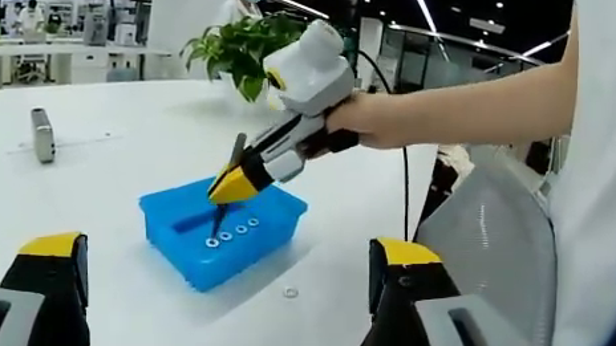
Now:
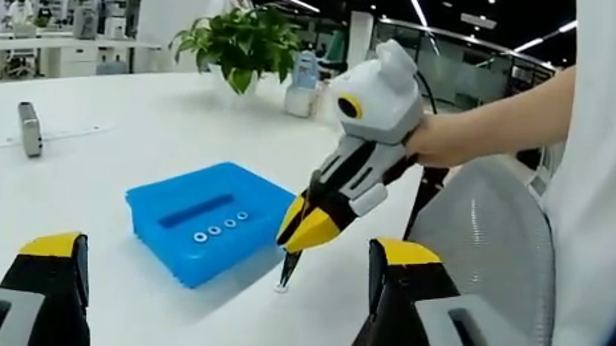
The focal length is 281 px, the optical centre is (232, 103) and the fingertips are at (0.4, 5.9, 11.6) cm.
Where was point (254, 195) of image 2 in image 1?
[264, 202]
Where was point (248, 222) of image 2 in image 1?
[259, 228]
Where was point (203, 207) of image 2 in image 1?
[215, 213]
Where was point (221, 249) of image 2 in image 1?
[231, 254]
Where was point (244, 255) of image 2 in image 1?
[255, 260]
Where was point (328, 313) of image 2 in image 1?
[335, 317]
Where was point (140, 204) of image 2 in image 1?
[153, 210]
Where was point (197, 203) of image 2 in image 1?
[208, 209]
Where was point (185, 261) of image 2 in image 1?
[196, 266]
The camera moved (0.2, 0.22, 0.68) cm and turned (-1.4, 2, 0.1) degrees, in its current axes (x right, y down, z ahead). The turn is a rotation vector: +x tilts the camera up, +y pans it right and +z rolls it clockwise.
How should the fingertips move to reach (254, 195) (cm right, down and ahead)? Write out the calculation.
Match in image 1: (264, 202)
Lens distortion: small
Without the rotation = (264, 202) rotated by (1.4, -2, -0.1) degrees = (254, 194)
Disparity in y = 194 - 195 = -1 px, too small to triangulate
Depth: about 36.1 cm
Right of the camera: about 2.9 cm
Down from the camera: about 12.3 cm
From the fingertips = (right, down, depth) - fingertips = (2.9, 12.3, 36.1) - (0.4, 5.9, 11.6) = (2.5, 6.4, 24.5) cm
Is that point where the fingertips would close? no
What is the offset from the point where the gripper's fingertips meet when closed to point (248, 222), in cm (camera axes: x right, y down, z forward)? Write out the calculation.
Match in image 1: (259, 228)
Lens distortion: small
Without the rotation = (259, 228) rotated by (1.4, -2, -0.1) degrees = (249, 219)
Disparity in y = 219 - 222 = -3 px, too small to triangulate
Depth: about 33.5 cm
Right of the camera: about 2.1 cm
Down from the camera: about 15.1 cm
From the fingertips = (right, down, depth) - fingertips = (2.1, 15.1, 33.5) - (0.4, 5.9, 11.6) = (1.7, 9.2, 21.9) cm
Is that point where the fingertips would close? no
